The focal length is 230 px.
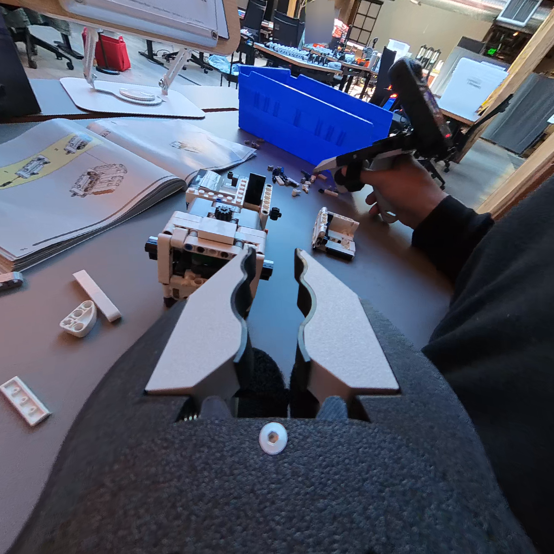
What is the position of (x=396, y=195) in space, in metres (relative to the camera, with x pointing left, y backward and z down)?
(-0.174, -0.338, -0.119)

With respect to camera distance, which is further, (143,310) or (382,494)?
(143,310)

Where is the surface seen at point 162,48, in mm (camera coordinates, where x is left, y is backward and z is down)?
(1996, -4035, -3965)

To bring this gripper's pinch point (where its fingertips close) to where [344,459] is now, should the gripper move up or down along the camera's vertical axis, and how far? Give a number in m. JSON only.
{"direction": "down", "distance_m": 0.051}

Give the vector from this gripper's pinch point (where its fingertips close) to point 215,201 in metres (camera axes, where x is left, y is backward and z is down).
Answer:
(0.053, -0.047, -0.050)

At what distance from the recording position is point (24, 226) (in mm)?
200

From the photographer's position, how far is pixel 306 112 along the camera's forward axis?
0.419 metres

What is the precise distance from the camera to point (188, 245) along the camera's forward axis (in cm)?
15.5

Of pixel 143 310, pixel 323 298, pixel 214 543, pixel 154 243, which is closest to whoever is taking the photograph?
pixel 214 543

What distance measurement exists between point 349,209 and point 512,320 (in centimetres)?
26.7

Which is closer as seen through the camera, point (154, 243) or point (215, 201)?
point (154, 243)

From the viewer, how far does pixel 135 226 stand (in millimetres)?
240

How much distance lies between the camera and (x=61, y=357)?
149 millimetres

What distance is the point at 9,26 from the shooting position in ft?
7.466

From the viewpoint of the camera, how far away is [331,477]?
4.4cm

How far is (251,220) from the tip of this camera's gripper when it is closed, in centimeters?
5.2

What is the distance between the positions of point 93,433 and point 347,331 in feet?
0.244

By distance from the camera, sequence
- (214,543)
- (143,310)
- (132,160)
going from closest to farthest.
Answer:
(214,543) < (143,310) < (132,160)

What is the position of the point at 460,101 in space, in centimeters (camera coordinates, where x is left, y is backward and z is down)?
(-231.1, -292.1, -219.9)

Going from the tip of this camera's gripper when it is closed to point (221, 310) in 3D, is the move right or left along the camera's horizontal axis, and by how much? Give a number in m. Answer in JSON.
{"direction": "left", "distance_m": 0.022}

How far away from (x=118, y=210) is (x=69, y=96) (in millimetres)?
353

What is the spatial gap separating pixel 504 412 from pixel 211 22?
630 millimetres

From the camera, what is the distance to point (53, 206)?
0.738 feet

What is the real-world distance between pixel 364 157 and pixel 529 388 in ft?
0.989

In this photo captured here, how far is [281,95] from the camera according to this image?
0.422m

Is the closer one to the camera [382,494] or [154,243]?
[382,494]

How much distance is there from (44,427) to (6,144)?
0.320 m
